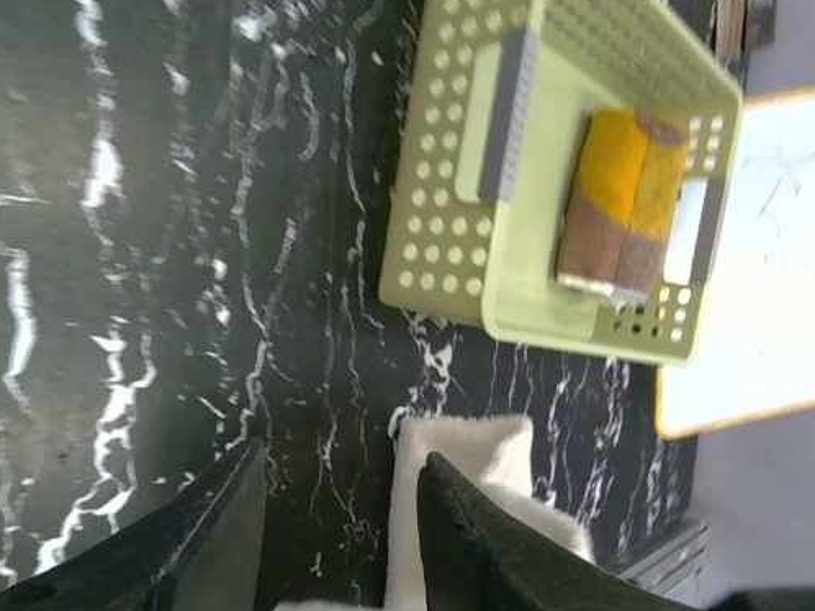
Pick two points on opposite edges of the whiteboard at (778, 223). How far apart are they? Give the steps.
Actual size ≈ 30.0 cm
Endpoints: (750, 420), (797, 91)
Apparent size = √((797 - 750)² + (420 - 91)²) = 332 px
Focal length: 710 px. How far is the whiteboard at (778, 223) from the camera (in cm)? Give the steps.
Depth = focal length · actual size / apparent size = 710 · 30.0 / 332 = 64.2 cm
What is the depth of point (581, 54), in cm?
47.8
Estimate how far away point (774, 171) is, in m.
0.593
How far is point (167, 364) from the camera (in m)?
0.318
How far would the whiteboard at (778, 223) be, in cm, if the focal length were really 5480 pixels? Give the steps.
Depth = focal length · actual size / apparent size = 5480 · 30.0 / 332 = 495.2 cm
